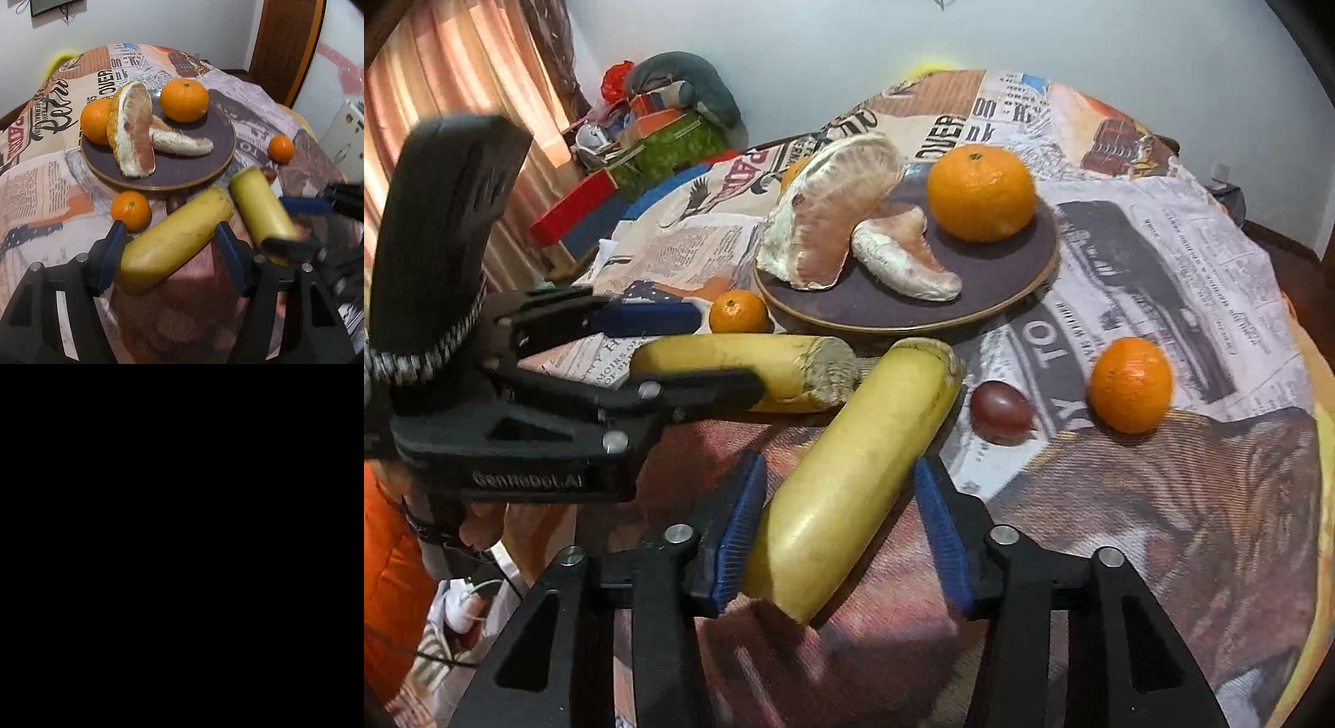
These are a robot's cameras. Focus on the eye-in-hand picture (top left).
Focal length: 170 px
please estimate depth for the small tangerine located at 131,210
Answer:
Somewhere near 12.9 cm.
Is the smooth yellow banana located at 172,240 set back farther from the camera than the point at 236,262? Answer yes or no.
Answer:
yes
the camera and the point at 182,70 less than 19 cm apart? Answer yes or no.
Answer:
no
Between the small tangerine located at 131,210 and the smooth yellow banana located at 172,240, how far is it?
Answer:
It comes to 4.2 cm.
